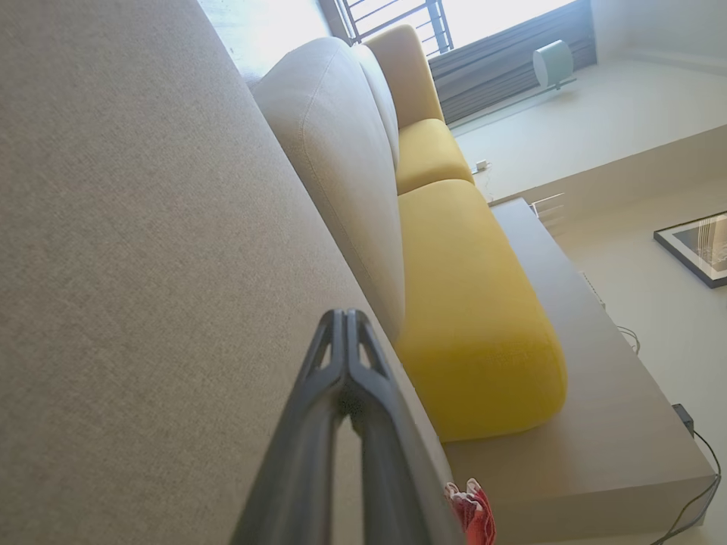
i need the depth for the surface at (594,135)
Its depth is about 2.04 metres.
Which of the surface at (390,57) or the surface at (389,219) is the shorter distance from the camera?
The surface at (389,219), by the look of it.
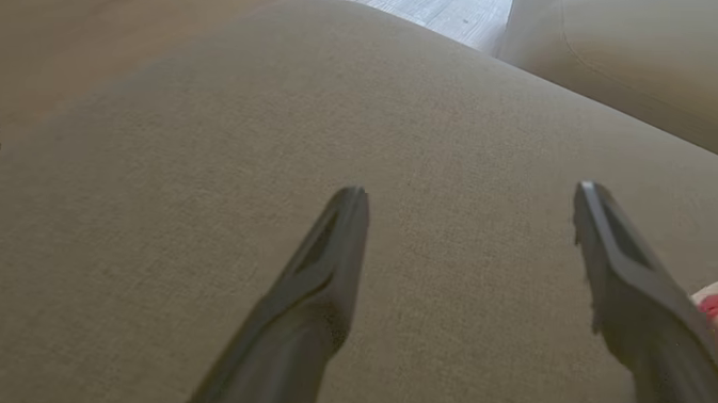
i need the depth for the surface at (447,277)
Its depth is about 0.26 metres.
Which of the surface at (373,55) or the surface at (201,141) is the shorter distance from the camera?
The surface at (201,141), by the look of it.
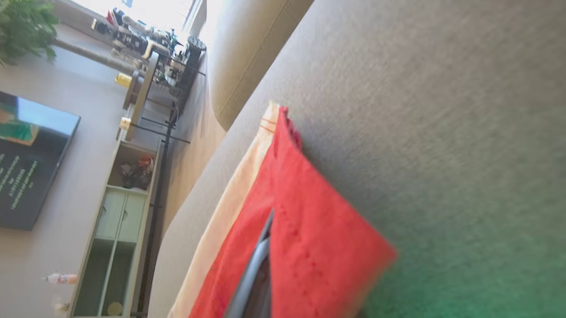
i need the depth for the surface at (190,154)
Its depth is about 2.01 metres.
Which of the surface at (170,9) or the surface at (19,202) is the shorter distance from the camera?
The surface at (19,202), by the look of it.
